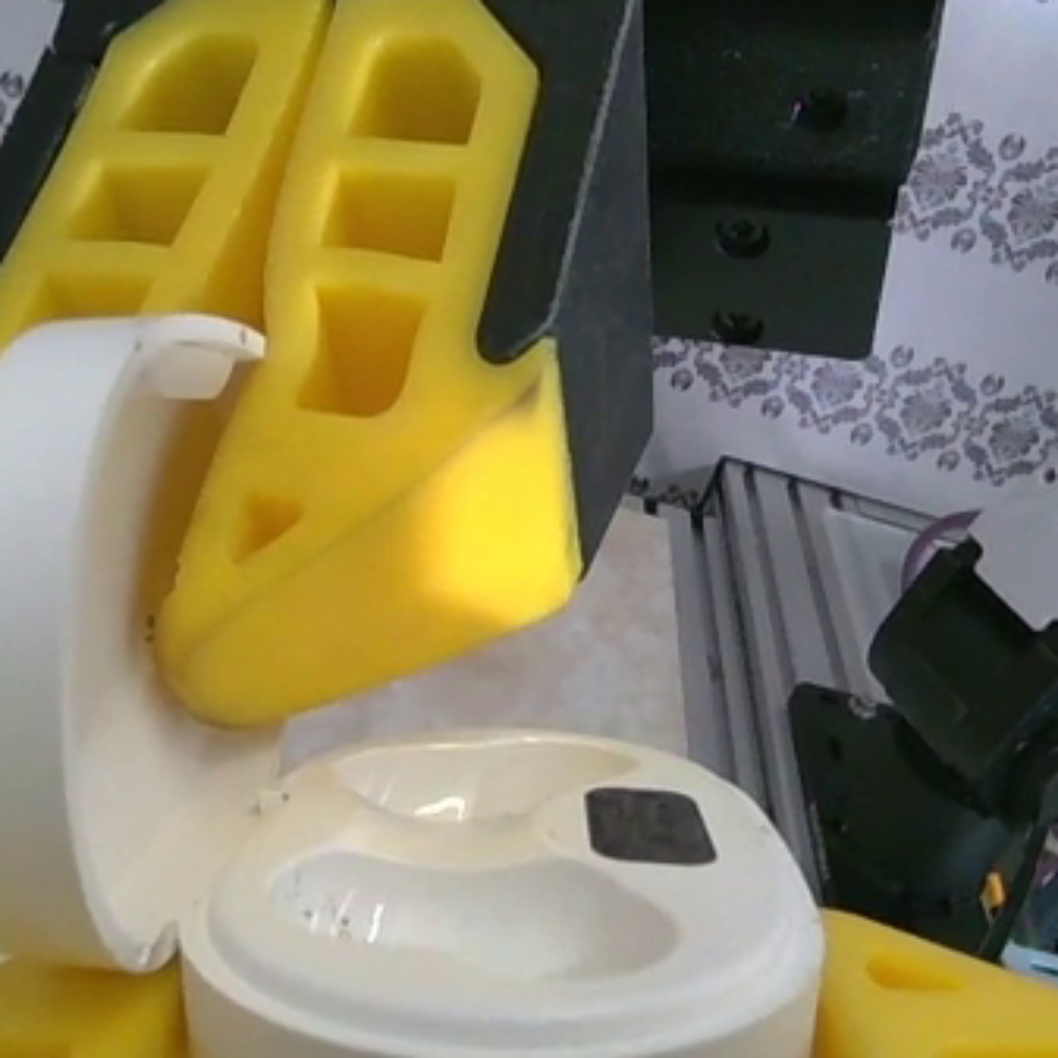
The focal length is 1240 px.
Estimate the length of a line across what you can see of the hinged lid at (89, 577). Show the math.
Physical size: about 3.9 cm
Edge pixels: (78, 322), (107, 965)
Size in pixels = sqrt((107 - 78)^2 + (965 - 322)^2) = 644 px
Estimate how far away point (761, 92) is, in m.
0.13
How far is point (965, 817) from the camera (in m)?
0.47
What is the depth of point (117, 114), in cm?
10.9
